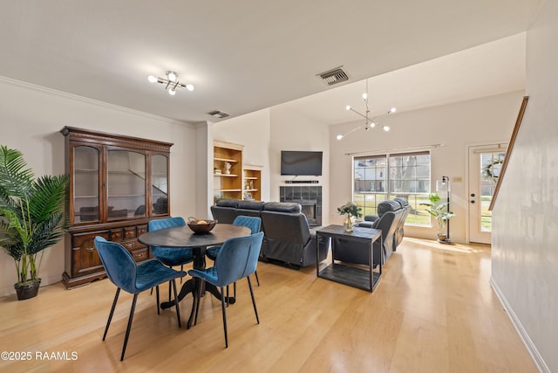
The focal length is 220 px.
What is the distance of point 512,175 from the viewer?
217 cm

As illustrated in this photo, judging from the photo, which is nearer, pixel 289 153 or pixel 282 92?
pixel 282 92

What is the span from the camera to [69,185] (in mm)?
2795

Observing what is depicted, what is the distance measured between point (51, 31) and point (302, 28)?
1967 mm

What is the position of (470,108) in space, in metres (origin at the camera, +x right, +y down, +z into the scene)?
(4.05, -1.64, 4.71)

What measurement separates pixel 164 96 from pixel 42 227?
2.11 m

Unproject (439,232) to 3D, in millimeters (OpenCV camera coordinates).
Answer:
(3533, 1015, 4898)

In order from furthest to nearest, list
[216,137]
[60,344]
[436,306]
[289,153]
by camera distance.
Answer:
[289,153], [216,137], [436,306], [60,344]

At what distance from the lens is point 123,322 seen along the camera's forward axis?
2.04 meters

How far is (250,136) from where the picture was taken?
17.8 ft

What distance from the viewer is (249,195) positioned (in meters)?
5.39

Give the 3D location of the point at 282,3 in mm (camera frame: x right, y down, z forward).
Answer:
(20, -1213, 1484)

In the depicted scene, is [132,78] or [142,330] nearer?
[142,330]

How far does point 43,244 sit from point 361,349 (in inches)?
139

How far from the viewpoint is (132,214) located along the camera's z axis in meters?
3.36

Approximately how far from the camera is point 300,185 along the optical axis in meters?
6.21

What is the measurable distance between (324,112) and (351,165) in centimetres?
172

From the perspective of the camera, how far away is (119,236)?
10.2 ft

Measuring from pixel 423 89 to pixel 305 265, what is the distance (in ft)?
12.9

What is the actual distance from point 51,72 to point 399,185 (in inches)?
256

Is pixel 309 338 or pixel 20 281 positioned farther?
pixel 20 281

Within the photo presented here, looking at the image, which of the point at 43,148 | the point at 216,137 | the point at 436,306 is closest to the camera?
the point at 436,306

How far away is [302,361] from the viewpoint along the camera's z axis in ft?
5.21
